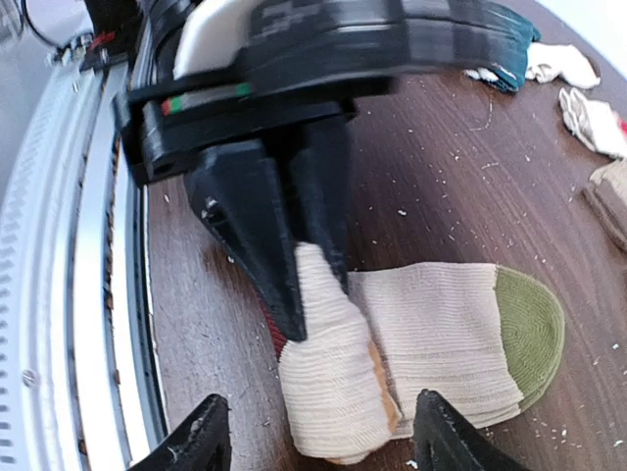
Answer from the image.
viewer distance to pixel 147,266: 0.176m
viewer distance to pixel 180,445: 0.062m
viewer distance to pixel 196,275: 0.174m
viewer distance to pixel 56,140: 0.223m
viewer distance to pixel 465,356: 0.153m
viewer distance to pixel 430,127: 0.238m
